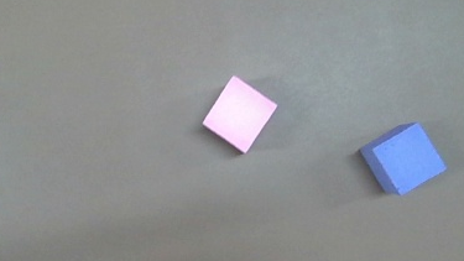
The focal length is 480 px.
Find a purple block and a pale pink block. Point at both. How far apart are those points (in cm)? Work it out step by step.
Purple block: pixel (402, 157), depth ≈ 52.1 cm
Pale pink block: pixel (240, 113), depth ≈ 52.3 cm
Gap in the image plane ≈ 18.3 cm
Depth gap = 52.3 − 52.1 = 0.2 cm
Distance = √(gap in the image plane² + depth gap²) = √(18.3² + 0.2²) = 18.3 cm
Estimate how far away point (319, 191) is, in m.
0.59
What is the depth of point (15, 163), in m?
0.60
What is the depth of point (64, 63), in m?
0.59
